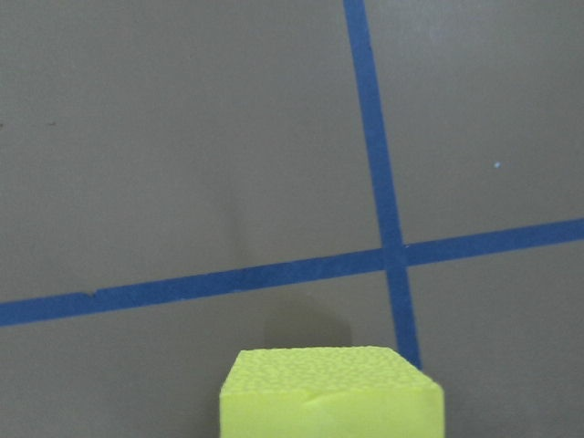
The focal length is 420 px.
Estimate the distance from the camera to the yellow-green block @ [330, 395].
11.3 cm
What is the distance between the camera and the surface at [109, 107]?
19.3 cm
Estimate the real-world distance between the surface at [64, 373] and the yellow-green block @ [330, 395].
12.8 cm
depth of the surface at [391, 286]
19.4 cm
